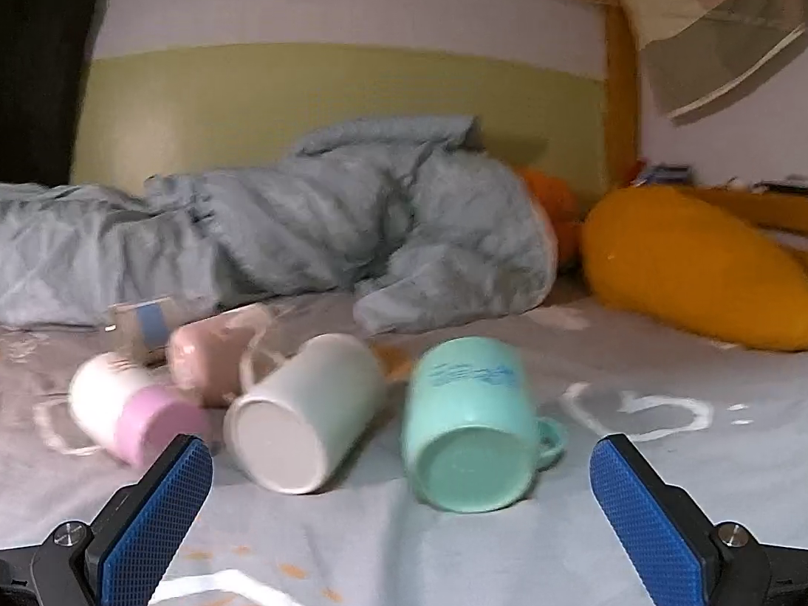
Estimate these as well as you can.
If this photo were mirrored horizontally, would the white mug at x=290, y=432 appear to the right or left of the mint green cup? right
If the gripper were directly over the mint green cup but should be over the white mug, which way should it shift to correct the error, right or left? left
